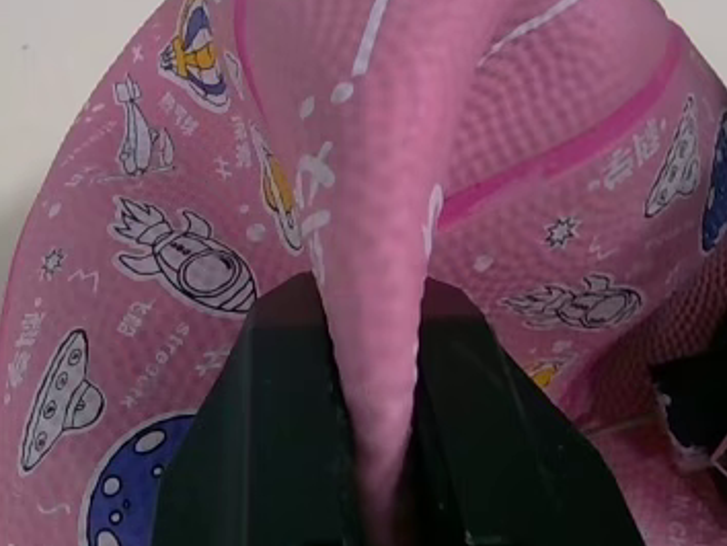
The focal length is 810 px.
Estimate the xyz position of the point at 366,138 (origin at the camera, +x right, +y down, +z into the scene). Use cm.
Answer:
(0.0, -1.1, 6.9)

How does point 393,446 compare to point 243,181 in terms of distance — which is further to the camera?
point 243,181

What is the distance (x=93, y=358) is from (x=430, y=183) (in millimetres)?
63

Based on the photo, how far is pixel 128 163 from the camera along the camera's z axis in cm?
12.7

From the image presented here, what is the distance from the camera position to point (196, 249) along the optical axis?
0.117m

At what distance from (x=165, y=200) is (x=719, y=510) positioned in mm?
98

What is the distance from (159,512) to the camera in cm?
6.1

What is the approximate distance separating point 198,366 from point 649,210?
0.211ft

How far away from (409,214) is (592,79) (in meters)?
0.043

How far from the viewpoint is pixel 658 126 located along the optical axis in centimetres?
10.9

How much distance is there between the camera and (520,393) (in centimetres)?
6.8

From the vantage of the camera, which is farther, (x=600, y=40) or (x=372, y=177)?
(x=600, y=40)

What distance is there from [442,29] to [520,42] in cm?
2.2

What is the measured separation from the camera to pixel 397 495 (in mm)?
66

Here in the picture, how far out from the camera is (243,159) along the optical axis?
4.38 inches

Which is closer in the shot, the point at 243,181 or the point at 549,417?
the point at 549,417

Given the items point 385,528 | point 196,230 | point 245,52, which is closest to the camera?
point 385,528

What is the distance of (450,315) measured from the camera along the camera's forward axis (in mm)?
74

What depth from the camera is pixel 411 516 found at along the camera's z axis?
6.6 centimetres

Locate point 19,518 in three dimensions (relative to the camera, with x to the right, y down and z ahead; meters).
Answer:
(-0.046, 0.033, 0.106)

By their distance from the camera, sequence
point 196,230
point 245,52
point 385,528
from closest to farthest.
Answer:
point 385,528 < point 245,52 < point 196,230

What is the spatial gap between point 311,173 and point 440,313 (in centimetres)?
1.7

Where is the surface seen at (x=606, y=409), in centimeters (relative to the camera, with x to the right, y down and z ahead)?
(3.8, 2.1, 13.4)
